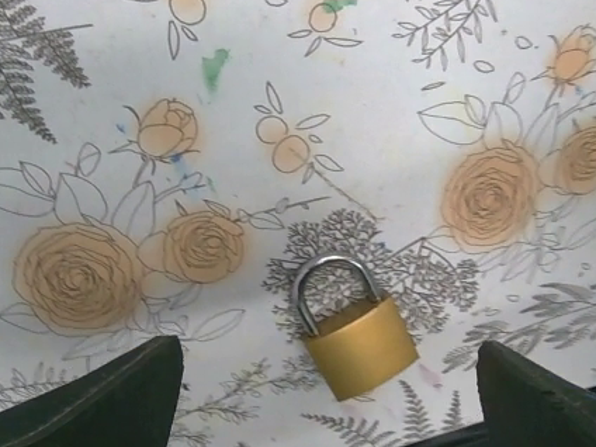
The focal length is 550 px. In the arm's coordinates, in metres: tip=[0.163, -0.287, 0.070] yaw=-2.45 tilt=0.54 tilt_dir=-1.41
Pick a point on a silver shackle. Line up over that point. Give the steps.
Silver shackle: pixel (297, 297)
Where the gripper would land: (284, 274)
Offset right in the picture ≈ 0.004 m
Offset up in the picture ≈ -0.009 m
Picture right, in the arm's axes = (cos(yaw), sin(yaw)) = (cos(-2.45), sin(-2.45)) = (-0.770, -0.638)
Picture up, in the arm's axes = (-sin(yaw), cos(yaw)) = (0.638, -0.770)
Move = offset right × picture right + offset up × picture up = 0.004 × (-0.770, -0.638) + (-0.009) × (0.638, -0.770) = (-0.009, 0.004) m
New position = tip + move = (0.163, -0.287) + (-0.009, 0.004) = (0.154, -0.283) m
Length of the move = √((-0.009)² + 0.004²) = 0.010 m
Lined up already (within 0.02 m)? 0.010 < 0.02, so yes
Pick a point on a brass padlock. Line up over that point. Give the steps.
Brass padlock: pixel (360, 346)
Where the gripper would land: (284, 274)
Offset right in the picture ≈ 0.024 m
Offset up in the picture ≈ -0.025 m
Picture right, in the arm's axes = (cos(yaw), sin(yaw)) = (cos(-2.45), sin(-2.45)) = (-0.770, -0.638)
Picture up, in the arm's axes = (-sin(yaw), cos(yaw)) = (0.638, -0.770)
Move = offset right × picture right + offset up × picture up = 0.024 × (-0.770, -0.638) + (-0.025) × (0.638, -0.770) = (-0.034, 0.004) m
New position = tip + move = (0.163, -0.287) + (-0.034, 0.004) = (0.129, -0.283) m
Length of the move = √((-0.034)² + 0.004²) = 0.034 m
Lined up already (within 0.02 m)? 0.034 ≥ 0.02, so no
